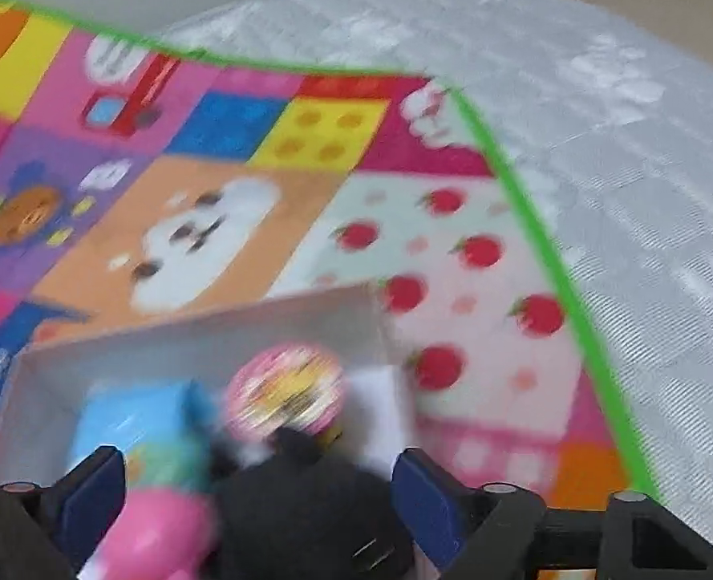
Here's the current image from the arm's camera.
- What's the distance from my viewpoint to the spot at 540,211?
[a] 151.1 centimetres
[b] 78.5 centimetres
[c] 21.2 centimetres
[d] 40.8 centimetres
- [d] 40.8 centimetres
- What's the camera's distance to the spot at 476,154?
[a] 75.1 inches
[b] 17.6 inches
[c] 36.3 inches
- [b] 17.6 inches
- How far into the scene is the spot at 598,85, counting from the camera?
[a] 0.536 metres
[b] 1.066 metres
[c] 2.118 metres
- [a] 0.536 metres
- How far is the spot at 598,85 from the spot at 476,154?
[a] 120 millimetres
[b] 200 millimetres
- [b] 200 millimetres
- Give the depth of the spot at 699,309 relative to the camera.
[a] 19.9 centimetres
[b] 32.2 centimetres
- [b] 32.2 centimetres
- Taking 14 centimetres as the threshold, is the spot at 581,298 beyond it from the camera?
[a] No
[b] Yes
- [b] Yes
